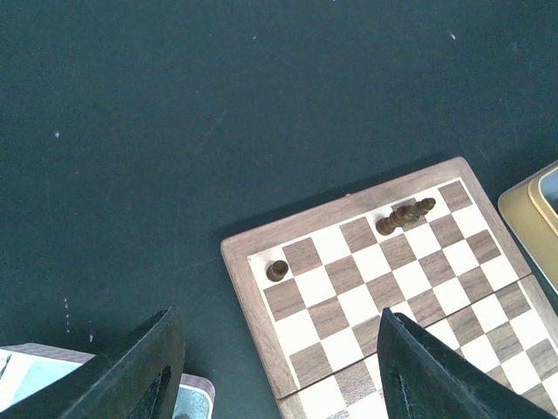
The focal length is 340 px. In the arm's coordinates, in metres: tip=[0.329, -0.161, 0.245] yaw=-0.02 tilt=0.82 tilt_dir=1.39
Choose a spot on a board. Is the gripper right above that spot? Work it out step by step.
Board: at (312, 320)
Going straight down, the gripper lands at: (241, 336)
Error right in the image ≈ 0.061 m
Error up in the image ≈ 0.013 m
Image right, in the arm's axes = (cos(yaw), sin(yaw)) = (cos(-0.02), sin(-0.02)) = (1.000, -0.020)
Image up, in the arm's axes = (-sin(yaw), cos(yaw)) = (0.020, 1.000)
Move = error right · image right + error up · image up = 0.061 · (1.000, -0.020) + 0.013 · (0.020, 1.000) = (0.061, 0.012) m
Goal = tip + move = (0.329, -0.161) + (0.061, 0.012) = (0.390, -0.149) m
Length of the move = √(0.061² + 0.012²) = 0.062 m
Lined up (within 0.02 m)? 0.062 ≥ 0.02, so no
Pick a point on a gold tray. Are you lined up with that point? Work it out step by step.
Gold tray: at (527, 207)
Going straight down, the gripper lands at: (241, 336)
Error right in the image ≈ 0.295 m
Error up in the image ≈ 0.130 m
Image right, in the arm's axes = (cos(yaw), sin(yaw)) = (cos(-0.02), sin(-0.02)) = (1.000, -0.020)
Image up, in the arm's axes = (-sin(yaw), cos(yaw)) = (0.020, 1.000)
Move = error right · image right + error up · image up = 0.295 · (1.000, -0.020) + 0.130 · (0.020, 1.000) = (0.298, 0.124) m
Goal = tip + move = (0.329, -0.161) + (0.298, 0.124) = (0.627, -0.037) m
Length of the move = √(0.298² + 0.124²) = 0.323 m
Lined up (within 0.02 m)? 0.323 ≥ 0.02, so no
